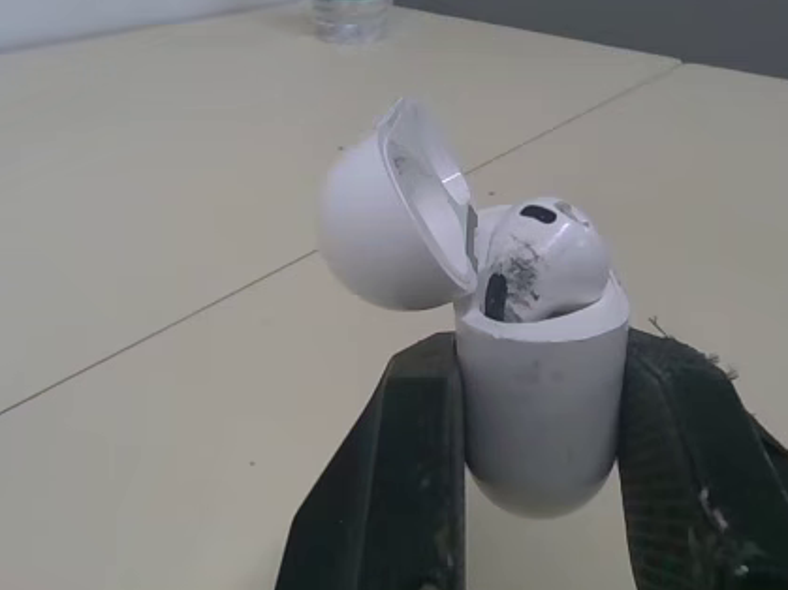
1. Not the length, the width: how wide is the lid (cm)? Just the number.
1.6
